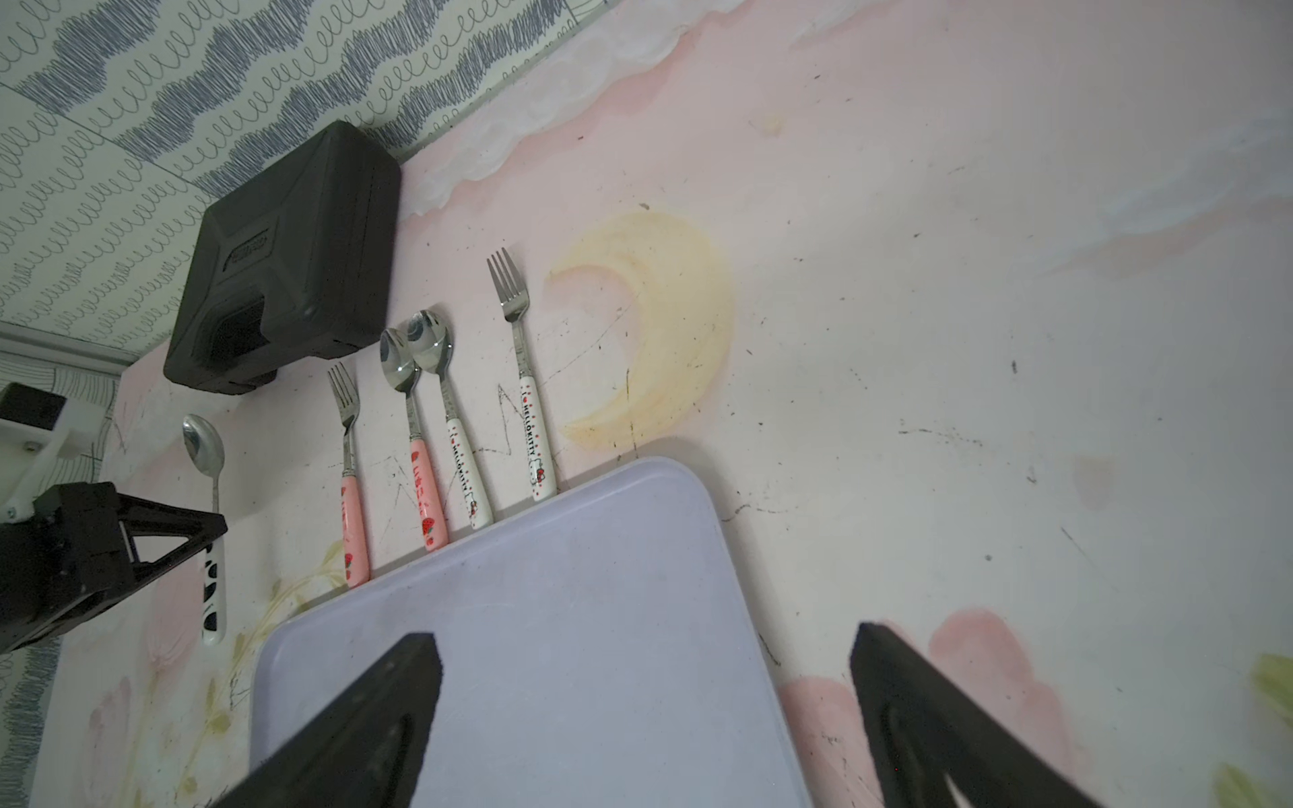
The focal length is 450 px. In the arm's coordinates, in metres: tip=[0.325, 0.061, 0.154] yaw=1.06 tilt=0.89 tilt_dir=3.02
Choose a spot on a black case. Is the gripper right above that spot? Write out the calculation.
Black case: pixel (289, 273)
Spot straight below the gripper: (766, 607)
Offset right in the image: about -0.346 m
Offset up in the image: about 0.223 m
Image right, in the arm's axes = (cos(yaw), sin(yaw)) = (cos(1.06), sin(1.06)) = (0.489, 0.872)
Image up, in the arm's axes = (-sin(yaw), cos(yaw)) = (-0.872, 0.489)
Move = offset right * image right + offset up * image up = -0.346 * (0.489, 0.872) + 0.223 * (-0.872, 0.489) = (-0.364, -0.193) m
Goal = tip + move = (0.325, 0.061) + (-0.364, -0.193) = (-0.039, -0.132) m
Distance to move = sqrt((-0.364)^2 + (-0.193)^2) = 0.412 m
Lined up (within 0.02 m)? 0.412 >= 0.02, so no
